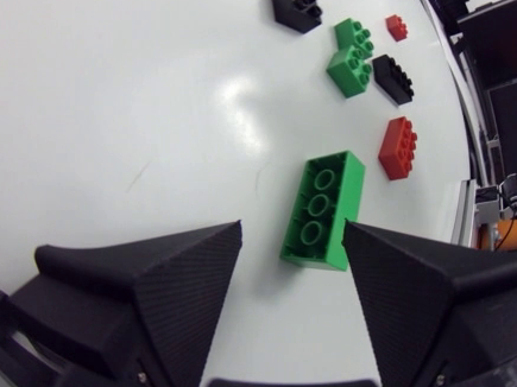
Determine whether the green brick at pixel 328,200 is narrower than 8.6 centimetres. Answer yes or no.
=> yes
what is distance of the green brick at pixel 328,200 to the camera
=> 14.6 centimetres
